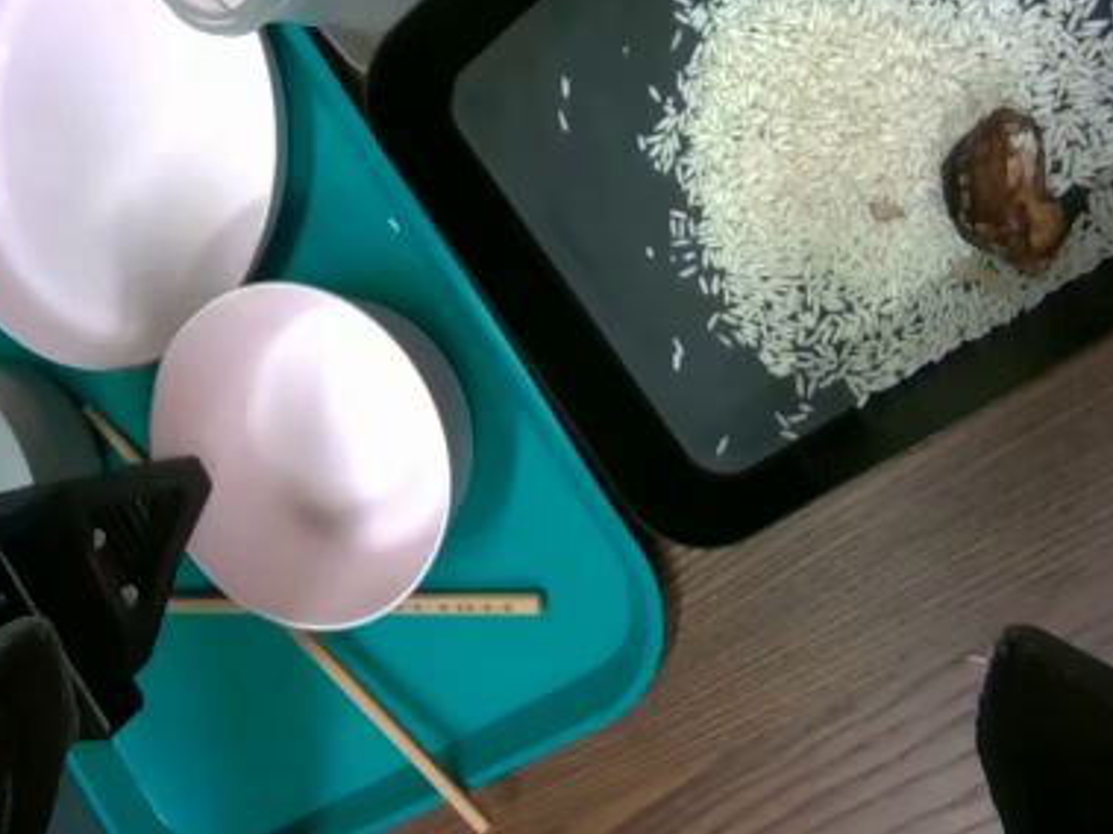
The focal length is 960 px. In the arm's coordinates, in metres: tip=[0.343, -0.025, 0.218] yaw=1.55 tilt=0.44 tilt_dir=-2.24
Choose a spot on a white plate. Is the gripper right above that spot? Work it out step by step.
White plate: at (95, 113)
Where the gripper would land: (773, 326)
Error right in the picture ≈ -0.272 m
Error up in the picture ≈ 0.070 m
Picture right, in the arm's axes = (cos(yaw), sin(yaw)) = (cos(1.55), sin(1.55)) = (0.021, 1.000)
Picture up, in the arm's axes = (-sin(yaw), cos(yaw)) = (-1.000, 0.021)
Move = error right × picture right + error up × picture up = -0.272 × (0.021, 1.000) + 0.070 × (-1.000, 0.021) = (-0.076, -0.271) m
Goal = tip + move = (0.343, -0.025) + (-0.076, -0.271) = (0.267, -0.296) m
Distance to move = √((-0.076)² + (-0.271)²) = 0.281 m
Lined up (within 0.02 m)? 0.281 ≥ 0.02, so no
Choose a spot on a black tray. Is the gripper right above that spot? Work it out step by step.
Black tray: at (709, 506)
Where the gripper would land: (773, 326)
Error right in the picture ≈ -0.016 m
Error up in the picture ≈ -0.058 m
Picture right, in the arm's axes = (cos(yaw), sin(yaw)) = (cos(1.55), sin(1.55)) = (0.021, 1.000)
Picture up, in the arm's axes = (-sin(yaw), cos(yaw)) = (-1.000, 0.021)
Move = error right × picture right + error up × picture up = -0.016 × (0.021, 1.000) + (-0.058) × (-1.000, 0.021) = (0.058, -0.017) m
Goal = tip + move = (0.343, -0.025) + (0.058, -0.017) = (0.401, -0.042) m
Distance to move = √(0.058² + (-0.017)²) = 0.060 m
Lined up (within 0.02 m)? 0.060 ≥ 0.02, so no
